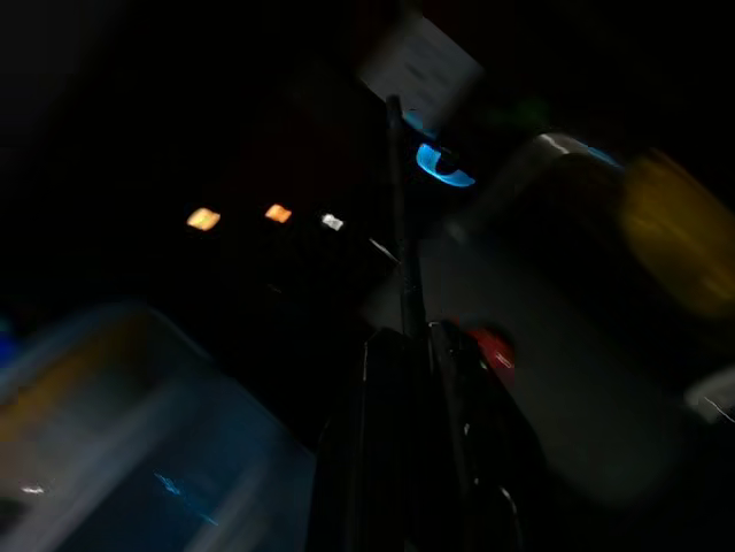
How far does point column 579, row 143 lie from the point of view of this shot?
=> Looking through the camera, point column 579, row 143 is about 28.1 cm away.
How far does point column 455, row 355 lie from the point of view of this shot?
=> Looking through the camera, point column 455, row 355 is about 8.5 cm away.
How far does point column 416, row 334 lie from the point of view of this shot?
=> Looking through the camera, point column 416, row 334 is about 10.2 cm away.
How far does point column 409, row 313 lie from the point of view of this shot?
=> Looking through the camera, point column 409, row 313 is about 11.2 cm away.
